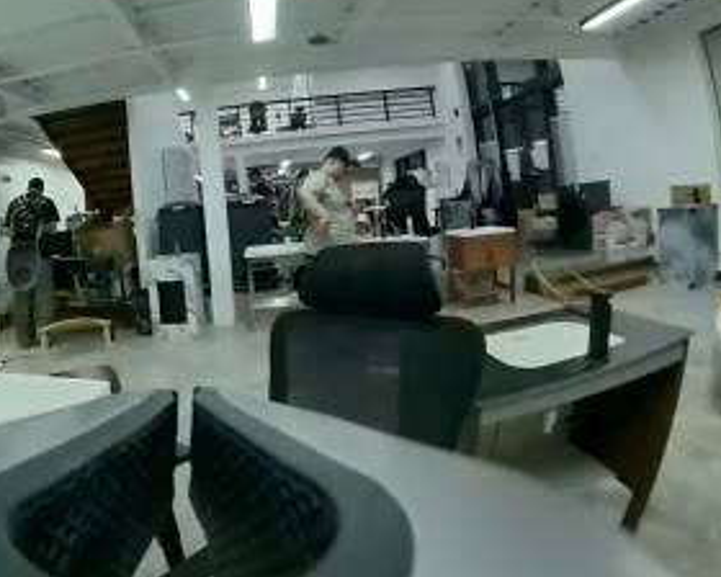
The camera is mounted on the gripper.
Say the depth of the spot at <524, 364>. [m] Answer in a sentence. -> The picture puts the spot at <524, 364> at a depth of 1.17 metres.
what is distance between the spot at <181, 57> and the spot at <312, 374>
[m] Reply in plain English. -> Straight-line distance, the spot at <181, 57> to the spot at <312, 374>: 3.75 metres.
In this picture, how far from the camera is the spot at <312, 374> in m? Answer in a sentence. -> Looking through the camera, the spot at <312, 374> is about 1.02 metres away.
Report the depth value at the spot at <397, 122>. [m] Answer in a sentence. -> The camera sees the spot at <397, 122> at a depth of 5.46 metres.
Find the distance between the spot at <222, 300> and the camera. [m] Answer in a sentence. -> In this image, the depth of the spot at <222, 300> is roughly 4.00 metres.
